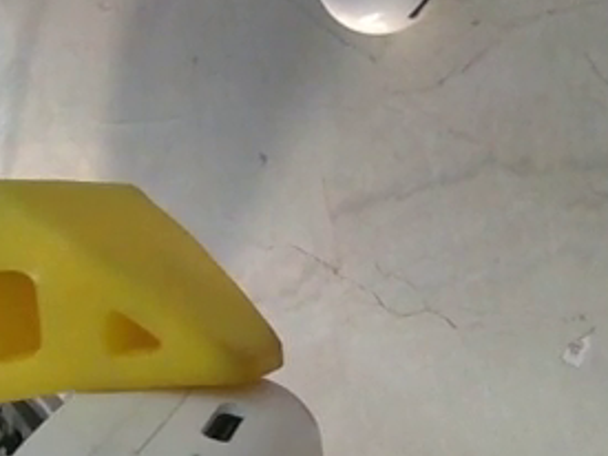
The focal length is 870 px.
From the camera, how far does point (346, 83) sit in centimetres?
28.3

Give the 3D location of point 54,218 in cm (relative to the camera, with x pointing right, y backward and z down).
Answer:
(-2.7, -9.2, -0.1)

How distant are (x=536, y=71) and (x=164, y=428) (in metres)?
0.174

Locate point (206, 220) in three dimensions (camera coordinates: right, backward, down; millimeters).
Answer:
(-39, -348, -3)

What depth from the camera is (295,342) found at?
12.06 inches

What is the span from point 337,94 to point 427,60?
3.8 centimetres

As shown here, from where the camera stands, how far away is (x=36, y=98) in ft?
1.574

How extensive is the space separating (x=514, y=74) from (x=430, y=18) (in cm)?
3.4

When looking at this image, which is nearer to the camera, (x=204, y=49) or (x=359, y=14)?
(x=359, y=14)

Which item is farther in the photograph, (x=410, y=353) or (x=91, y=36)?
(x=91, y=36)

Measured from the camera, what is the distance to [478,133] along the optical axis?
0.243 meters

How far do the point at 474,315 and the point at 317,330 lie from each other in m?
0.067

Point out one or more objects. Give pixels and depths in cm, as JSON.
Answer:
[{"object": "table", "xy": [536, 147], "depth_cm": 23.0}]

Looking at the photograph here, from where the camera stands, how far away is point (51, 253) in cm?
9.0

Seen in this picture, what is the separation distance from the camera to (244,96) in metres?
0.325

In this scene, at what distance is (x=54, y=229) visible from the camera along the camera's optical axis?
0.297 ft

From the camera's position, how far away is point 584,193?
0.220 meters

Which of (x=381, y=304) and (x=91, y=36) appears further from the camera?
(x=91, y=36)
